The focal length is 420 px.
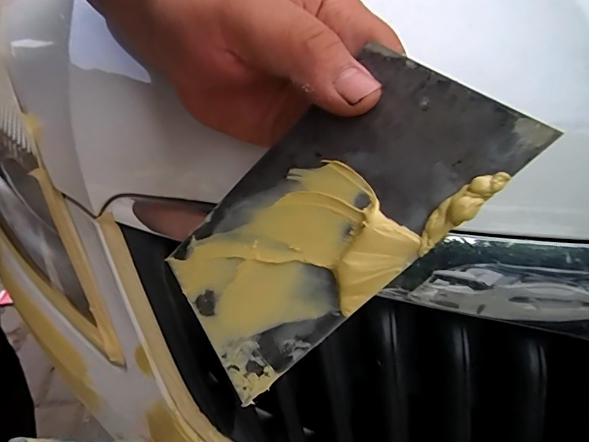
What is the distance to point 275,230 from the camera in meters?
0.170

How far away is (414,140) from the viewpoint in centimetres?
15.2

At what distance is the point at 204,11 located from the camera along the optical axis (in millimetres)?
163

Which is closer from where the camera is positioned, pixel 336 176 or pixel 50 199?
pixel 336 176

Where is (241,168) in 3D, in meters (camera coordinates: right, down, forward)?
(-0.033, -0.033, 0.259)

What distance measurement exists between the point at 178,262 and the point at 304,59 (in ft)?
0.343

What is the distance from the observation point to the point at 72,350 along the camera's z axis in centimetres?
38.3

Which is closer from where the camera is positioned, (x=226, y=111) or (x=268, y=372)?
(x=268, y=372)

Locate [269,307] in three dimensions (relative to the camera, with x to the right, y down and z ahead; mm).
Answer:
(-10, 34, 166)

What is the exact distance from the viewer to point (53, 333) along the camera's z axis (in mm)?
400

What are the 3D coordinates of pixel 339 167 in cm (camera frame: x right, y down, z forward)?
(1.7, -2.1, 16.0)

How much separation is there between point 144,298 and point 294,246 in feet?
0.609

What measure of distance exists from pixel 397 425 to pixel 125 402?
23.1 centimetres

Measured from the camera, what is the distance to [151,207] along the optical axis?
28.0 cm

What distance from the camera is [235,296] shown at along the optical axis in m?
0.174

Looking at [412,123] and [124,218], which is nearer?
[412,123]

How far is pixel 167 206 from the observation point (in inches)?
10.88

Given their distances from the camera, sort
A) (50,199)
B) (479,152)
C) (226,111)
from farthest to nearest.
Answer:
(50,199), (226,111), (479,152)

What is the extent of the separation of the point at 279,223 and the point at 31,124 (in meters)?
0.274

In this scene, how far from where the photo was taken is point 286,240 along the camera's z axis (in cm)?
16.7

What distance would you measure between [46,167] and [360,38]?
0.274 m

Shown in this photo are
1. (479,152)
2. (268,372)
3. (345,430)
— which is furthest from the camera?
(345,430)

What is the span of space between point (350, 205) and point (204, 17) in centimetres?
9.3
